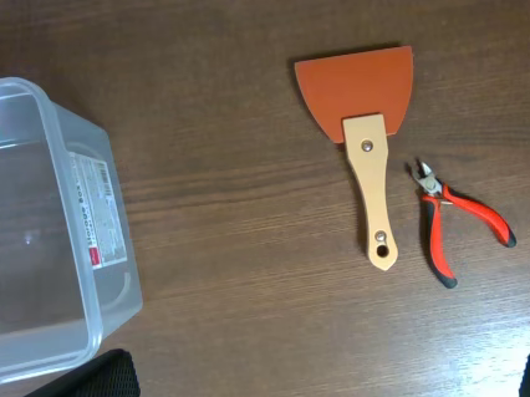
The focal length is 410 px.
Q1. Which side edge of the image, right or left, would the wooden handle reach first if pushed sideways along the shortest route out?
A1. right

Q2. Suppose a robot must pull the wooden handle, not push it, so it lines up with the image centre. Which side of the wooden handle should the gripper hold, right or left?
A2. left

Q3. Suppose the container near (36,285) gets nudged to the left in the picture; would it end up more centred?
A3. no

